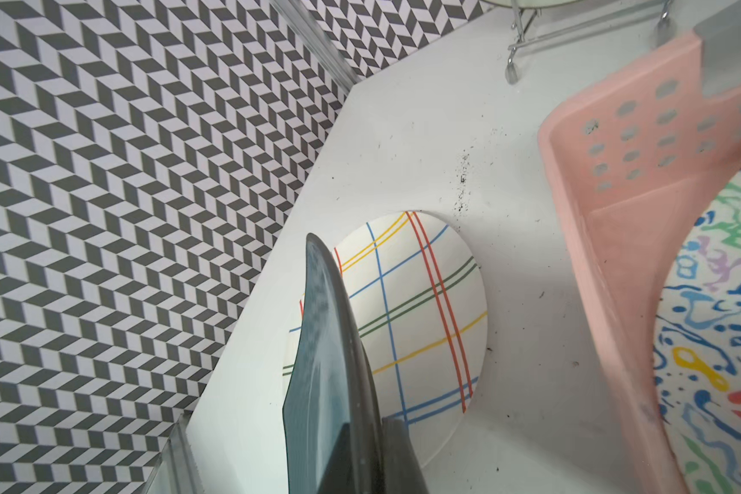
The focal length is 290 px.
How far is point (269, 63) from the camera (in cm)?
54.6
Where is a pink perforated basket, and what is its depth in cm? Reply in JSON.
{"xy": [642, 147], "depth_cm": 15.6}
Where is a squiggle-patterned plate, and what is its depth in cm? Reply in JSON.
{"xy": [679, 352], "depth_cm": 14.0}
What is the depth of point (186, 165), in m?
0.49
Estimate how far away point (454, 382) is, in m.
0.21
